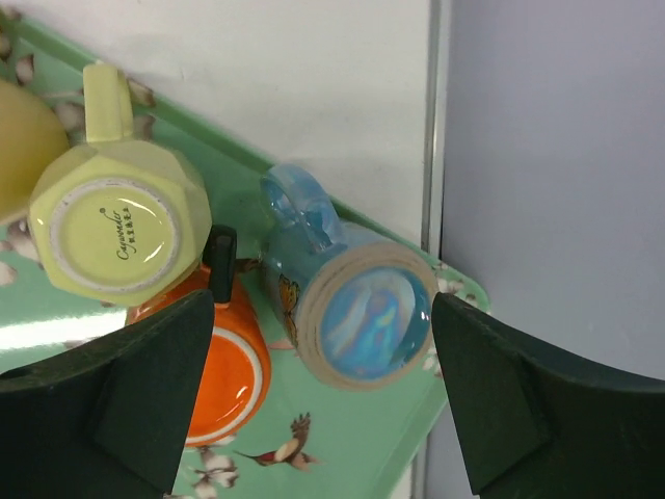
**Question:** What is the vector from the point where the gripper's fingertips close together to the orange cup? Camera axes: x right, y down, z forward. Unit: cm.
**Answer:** (-5.0, 5.7, 7.5)

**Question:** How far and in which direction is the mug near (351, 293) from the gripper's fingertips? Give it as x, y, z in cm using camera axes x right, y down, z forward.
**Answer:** (1.4, 0.4, 5.5)

